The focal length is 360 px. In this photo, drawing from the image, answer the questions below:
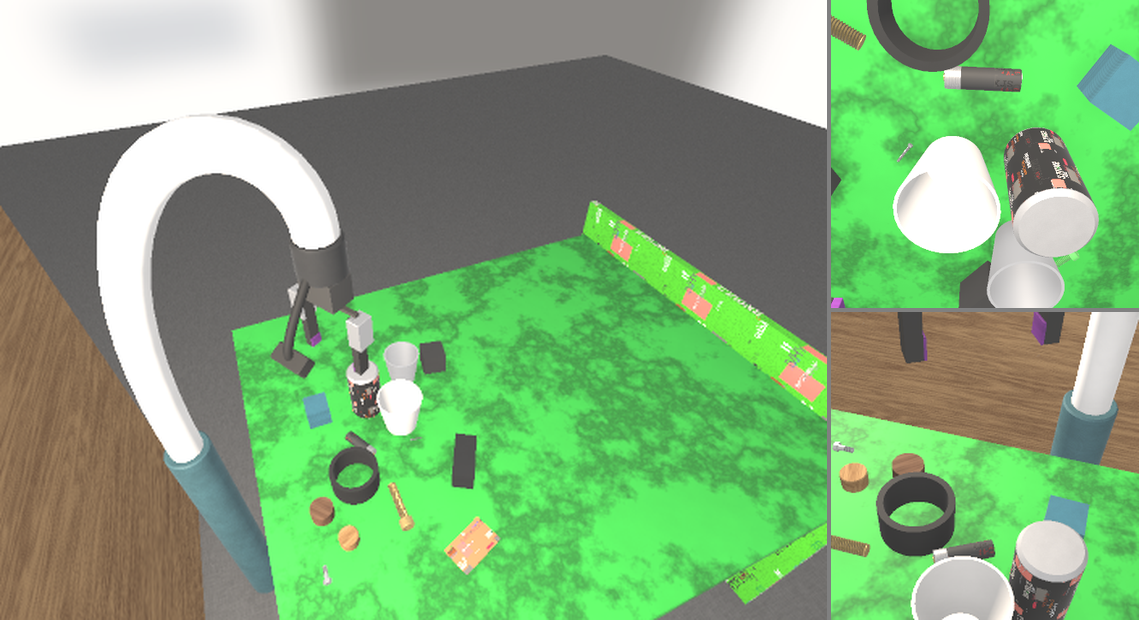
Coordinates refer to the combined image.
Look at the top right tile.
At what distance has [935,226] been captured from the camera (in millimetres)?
349

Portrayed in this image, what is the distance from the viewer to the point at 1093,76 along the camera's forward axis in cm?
33.0

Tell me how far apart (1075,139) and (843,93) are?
0.236 meters

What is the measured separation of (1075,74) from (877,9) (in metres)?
0.186

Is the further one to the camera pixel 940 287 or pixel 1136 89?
pixel 940 287

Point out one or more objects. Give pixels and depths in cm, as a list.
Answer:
- can [1047,195]: 26.4 cm
- battery [983,79]: 32.6 cm
- bolt [905,151]: 37.7 cm
- block [1122,87]: 30.4 cm
- cup [948,198]: 38.4 cm

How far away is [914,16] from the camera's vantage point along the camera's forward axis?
32.0cm

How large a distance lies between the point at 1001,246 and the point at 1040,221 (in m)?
0.124

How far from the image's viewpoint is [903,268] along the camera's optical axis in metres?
0.456

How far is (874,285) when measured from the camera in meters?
0.468

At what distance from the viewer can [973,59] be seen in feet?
1.110

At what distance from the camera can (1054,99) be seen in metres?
0.358

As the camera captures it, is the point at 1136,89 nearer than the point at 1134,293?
Yes

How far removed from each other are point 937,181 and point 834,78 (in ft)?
0.476

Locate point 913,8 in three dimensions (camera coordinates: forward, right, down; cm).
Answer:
(31.7, -6.2, -12.7)

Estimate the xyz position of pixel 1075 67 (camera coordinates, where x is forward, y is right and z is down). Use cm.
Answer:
(34.4, 8.6, -8.1)

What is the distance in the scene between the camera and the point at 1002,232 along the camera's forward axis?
1.348ft
